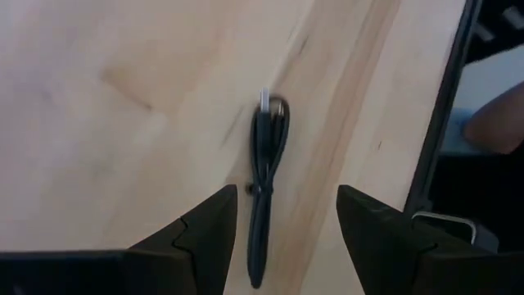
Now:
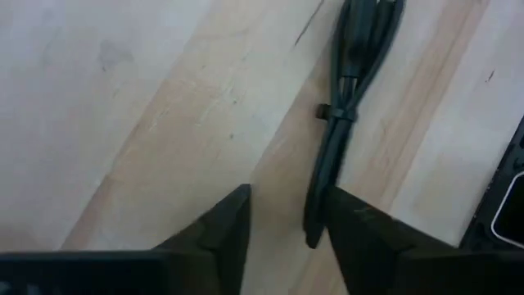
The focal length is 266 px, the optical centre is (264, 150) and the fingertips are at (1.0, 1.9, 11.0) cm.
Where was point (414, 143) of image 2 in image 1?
[324, 203]
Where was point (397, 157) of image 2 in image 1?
[312, 213]
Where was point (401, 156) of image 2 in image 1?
[316, 212]
